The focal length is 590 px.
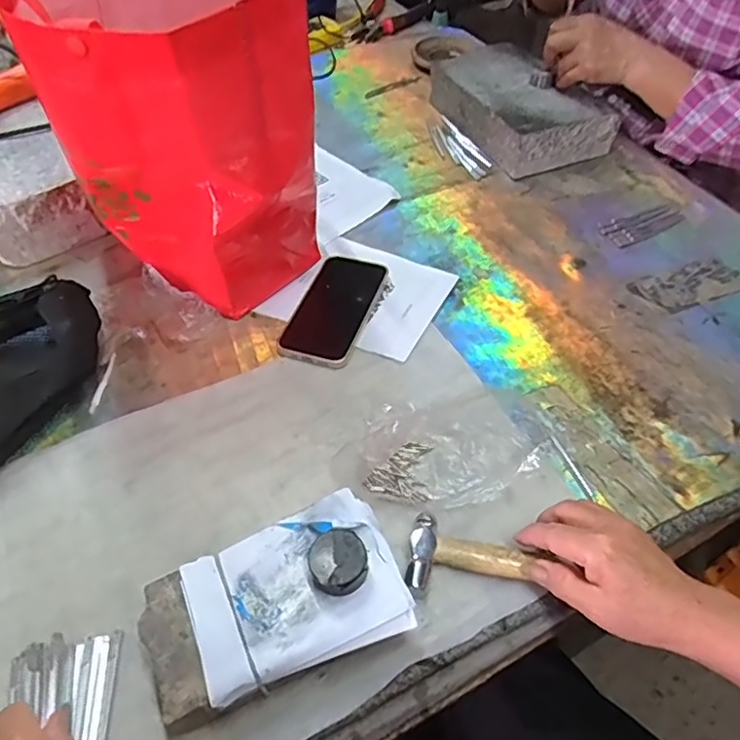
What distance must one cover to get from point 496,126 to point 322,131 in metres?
0.24

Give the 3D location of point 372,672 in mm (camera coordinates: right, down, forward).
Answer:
(2, 202, 397)

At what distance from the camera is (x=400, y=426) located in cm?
51.7

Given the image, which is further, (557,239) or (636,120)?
(636,120)

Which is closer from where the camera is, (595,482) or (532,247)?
(595,482)

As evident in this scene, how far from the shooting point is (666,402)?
535 millimetres

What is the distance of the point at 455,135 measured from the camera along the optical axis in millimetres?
814

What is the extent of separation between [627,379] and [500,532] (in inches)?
8.04

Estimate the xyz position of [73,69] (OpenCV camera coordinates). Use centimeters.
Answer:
(-20.8, -21.0, 41.6)

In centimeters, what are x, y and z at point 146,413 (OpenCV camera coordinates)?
(-20.2, 3.9, 53.8)

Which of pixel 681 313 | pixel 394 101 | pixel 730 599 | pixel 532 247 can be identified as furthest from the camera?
pixel 394 101

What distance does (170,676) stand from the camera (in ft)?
1.20

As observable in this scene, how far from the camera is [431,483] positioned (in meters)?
0.49

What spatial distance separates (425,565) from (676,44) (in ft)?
2.41

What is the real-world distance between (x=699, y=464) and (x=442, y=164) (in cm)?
48.6

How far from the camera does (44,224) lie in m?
0.63

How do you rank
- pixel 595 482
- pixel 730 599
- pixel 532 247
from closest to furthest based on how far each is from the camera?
pixel 730 599 → pixel 595 482 → pixel 532 247

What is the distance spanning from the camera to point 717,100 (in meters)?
0.69

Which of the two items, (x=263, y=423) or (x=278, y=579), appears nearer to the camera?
(x=278, y=579)

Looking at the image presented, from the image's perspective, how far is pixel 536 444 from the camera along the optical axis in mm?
500

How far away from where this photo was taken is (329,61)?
940 millimetres

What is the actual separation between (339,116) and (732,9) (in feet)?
1.61

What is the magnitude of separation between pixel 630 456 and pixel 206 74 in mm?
446
